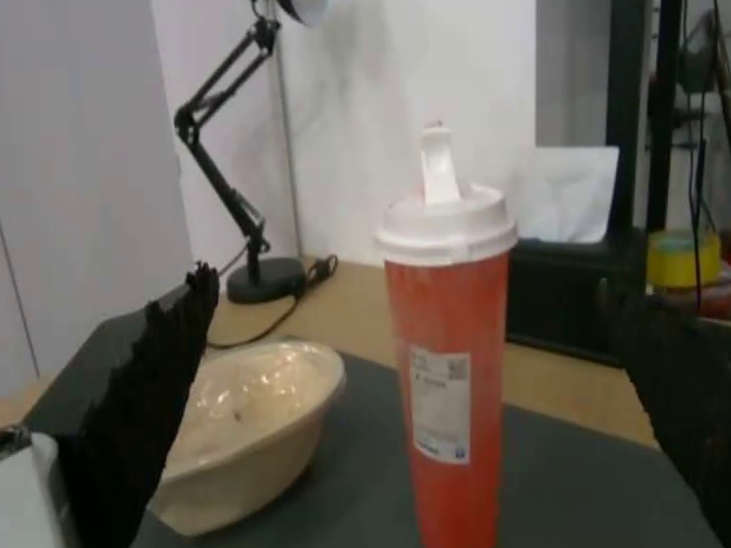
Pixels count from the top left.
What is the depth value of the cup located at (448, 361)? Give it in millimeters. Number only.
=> 265
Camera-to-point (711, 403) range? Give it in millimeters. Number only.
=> 88
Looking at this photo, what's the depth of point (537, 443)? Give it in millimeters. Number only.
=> 404
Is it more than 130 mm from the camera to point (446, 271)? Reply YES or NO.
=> YES
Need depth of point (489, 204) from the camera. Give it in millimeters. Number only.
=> 255
